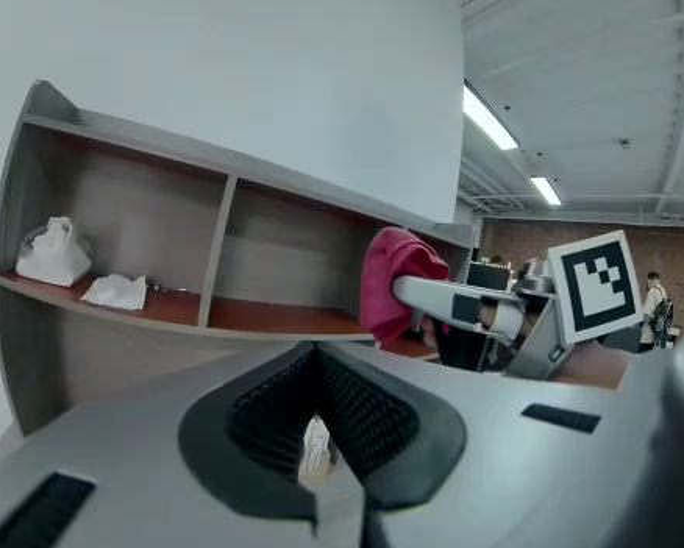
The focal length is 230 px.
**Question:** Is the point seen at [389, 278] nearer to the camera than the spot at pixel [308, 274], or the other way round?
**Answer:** point seen at [389, 278]

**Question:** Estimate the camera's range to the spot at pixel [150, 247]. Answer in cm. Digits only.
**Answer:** 32.7

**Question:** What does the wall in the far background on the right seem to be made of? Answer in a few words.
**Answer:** Reddish-brown brick

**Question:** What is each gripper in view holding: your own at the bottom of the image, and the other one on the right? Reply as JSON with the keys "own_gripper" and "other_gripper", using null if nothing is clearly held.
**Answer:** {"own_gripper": null, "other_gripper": "a soft-looking pink item"}

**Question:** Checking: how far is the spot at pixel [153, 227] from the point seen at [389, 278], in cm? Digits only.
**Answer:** 38.2

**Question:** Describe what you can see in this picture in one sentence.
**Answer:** A grey shelving unit with reddish-brown shelf surfaces and a few white items stands against a pale wall, while a second gripper with a black-and-white square marker holds something pink on the right, with a large room behind it.

